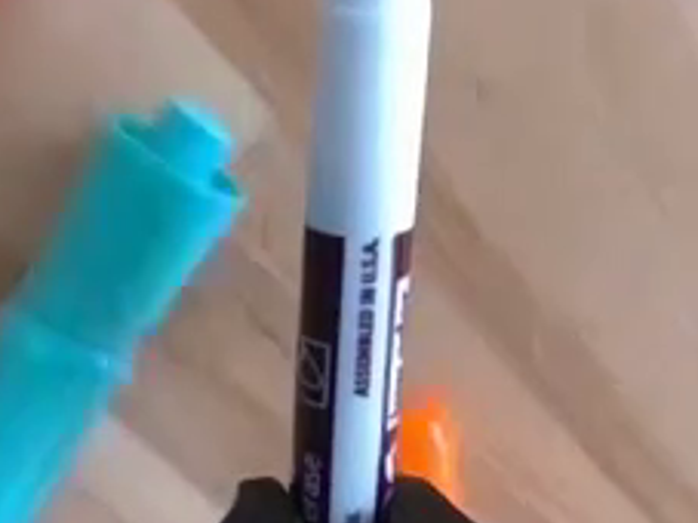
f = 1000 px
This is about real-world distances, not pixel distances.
distance pixel 511,496 and pixel 118,429
A string stretched from pixel 511,496 to pixel 118,429 would measure 6.1 cm.
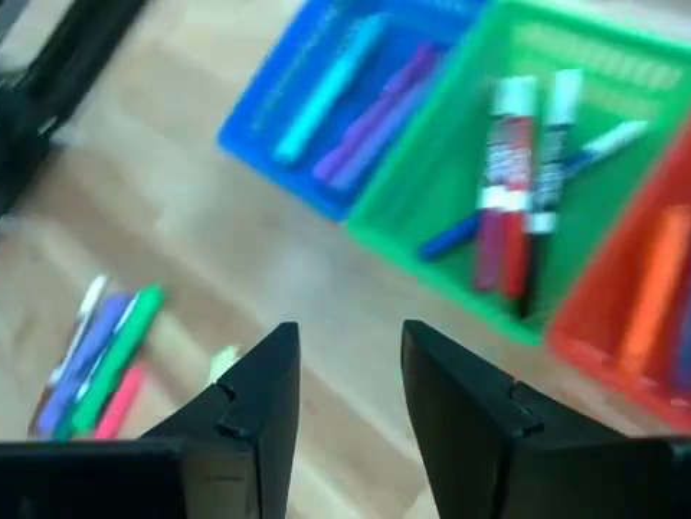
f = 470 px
distance pixel 133,244 and pixel 524,247
A string stretched from pixel 133,244 to pixel 524,247 would measure 30.0 cm.
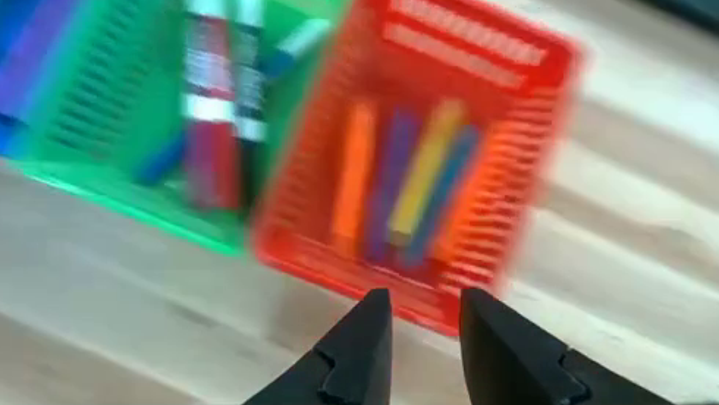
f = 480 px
distance pixel 247,116 and pixel 291,47
A string stretched from pixel 247,116 to pixel 291,47 would measure 4.8 cm.
